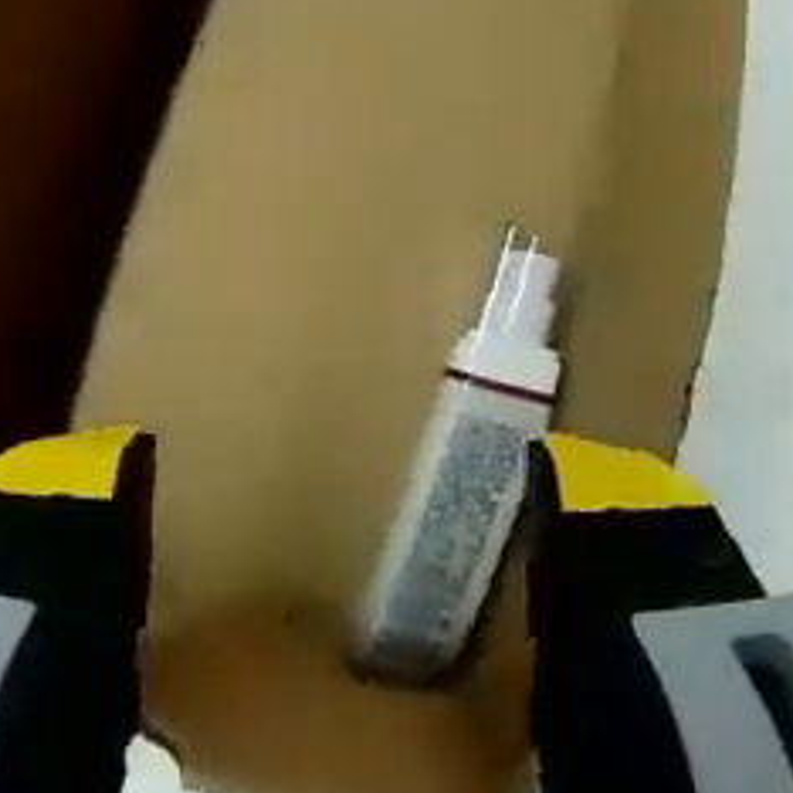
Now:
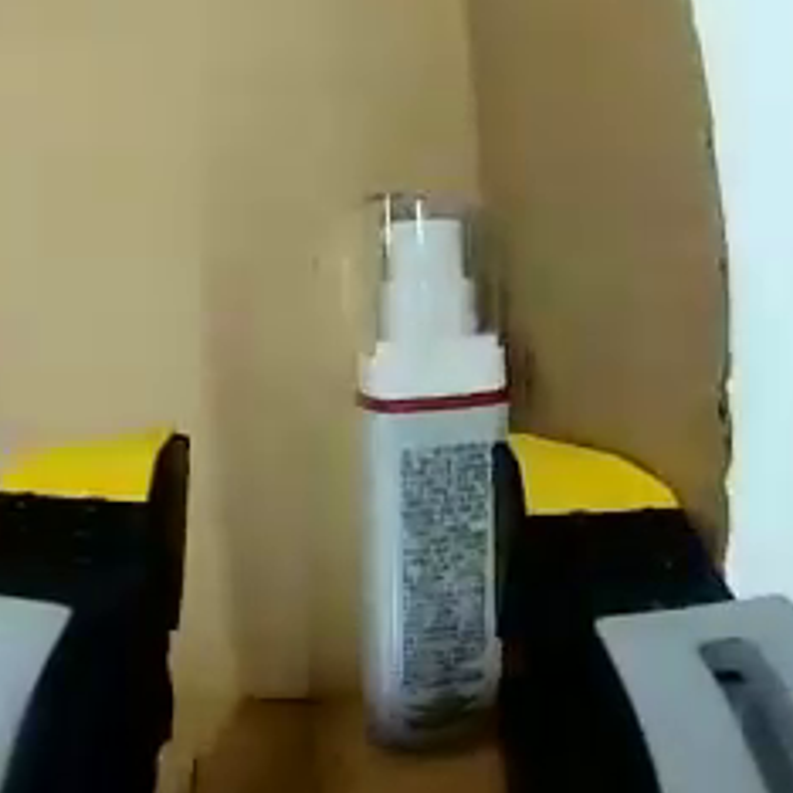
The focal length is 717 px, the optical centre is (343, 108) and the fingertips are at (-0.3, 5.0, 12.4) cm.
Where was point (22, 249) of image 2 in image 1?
[209, 188]
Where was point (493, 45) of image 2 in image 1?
[619, 136]
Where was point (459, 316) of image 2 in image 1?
[536, 330]
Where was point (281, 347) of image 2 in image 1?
[389, 323]
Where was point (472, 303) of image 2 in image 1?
[549, 323]
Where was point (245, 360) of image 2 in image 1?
[358, 325]
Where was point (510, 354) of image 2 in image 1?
[562, 370]
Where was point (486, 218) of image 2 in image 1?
[573, 266]
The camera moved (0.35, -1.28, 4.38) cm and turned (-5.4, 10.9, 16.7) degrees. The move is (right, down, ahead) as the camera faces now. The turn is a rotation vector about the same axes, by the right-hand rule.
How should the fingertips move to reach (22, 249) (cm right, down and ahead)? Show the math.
Match in image 1: (209, 188)
Lens distortion: too large to triangulate
Depth by eye ≈ 14.8 cm
Right of the camera ≈ -7.3 cm
Down from the camera ≈ 3.2 cm
Offset = (right, down, depth) - fingertips = (-7.3, 3.2, 14.8) - (-0.3, 5.0, 12.4) = (-7.0, -1.8, 2.4) cm
Would the fingertips close on that exact spot? no
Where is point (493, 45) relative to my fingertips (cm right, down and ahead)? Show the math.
Match in image 1: (619, 136)
Lens distortion: too large to triangulate
Depth by eye ≈ 15.2 cm
Right of the camera = (x - centre x) × depth / focal length = (493 - 343) × 15.2 / 717 = 3.2 cm
Down from the camera = (y - centre y) × depth / focal length = (45 - 108) × 15.2 / 717 = -1.3 cm
Offset = (right, down, depth) - fingertips = (3.2, -1.3, 15.2) - (-0.3, 5.0, 12.4) = (3.5, -6.3, 2.8) cm
Would the fingertips close on that exact spot? no
